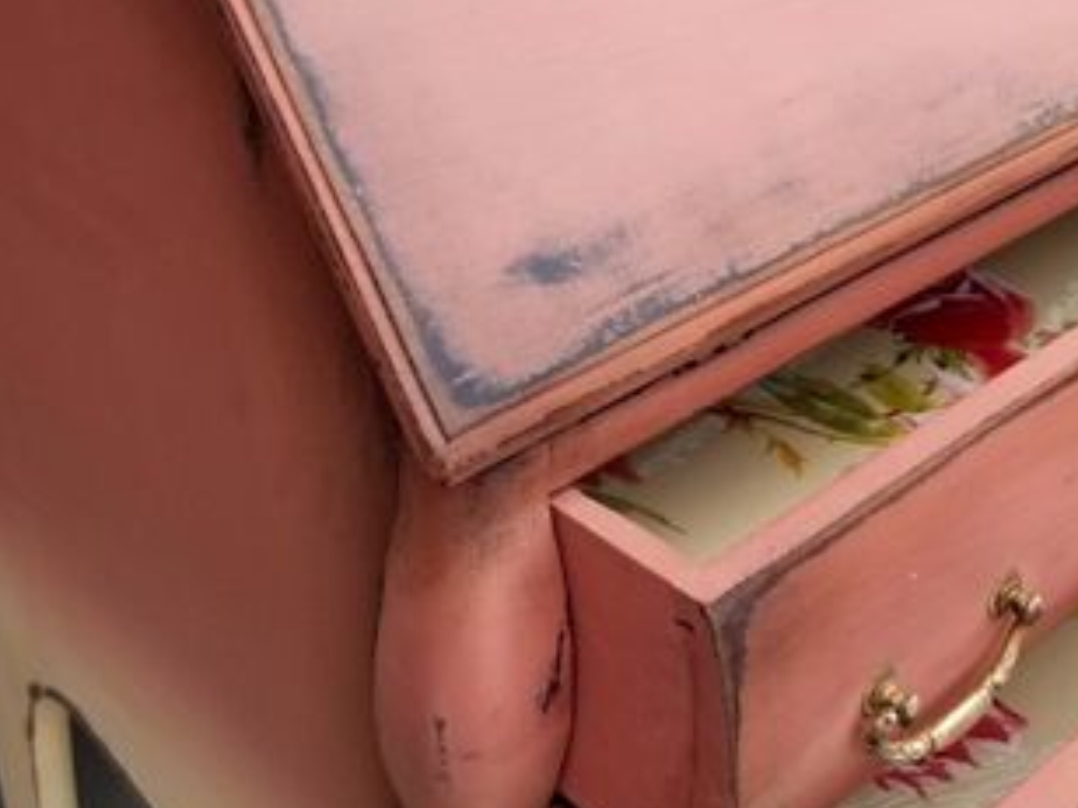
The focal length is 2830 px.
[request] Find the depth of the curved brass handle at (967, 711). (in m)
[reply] 1.198 m.
